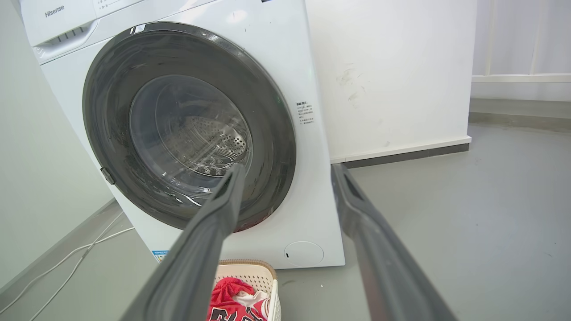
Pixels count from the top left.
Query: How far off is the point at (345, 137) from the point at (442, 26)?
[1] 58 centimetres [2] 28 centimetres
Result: 1
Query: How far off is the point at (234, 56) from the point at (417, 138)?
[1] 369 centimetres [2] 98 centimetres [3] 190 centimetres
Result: 2
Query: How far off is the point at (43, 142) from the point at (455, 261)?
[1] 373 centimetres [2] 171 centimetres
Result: 2
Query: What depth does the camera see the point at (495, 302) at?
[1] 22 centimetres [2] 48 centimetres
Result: 2
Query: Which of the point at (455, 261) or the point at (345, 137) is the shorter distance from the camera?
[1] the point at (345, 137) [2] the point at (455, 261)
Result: 2
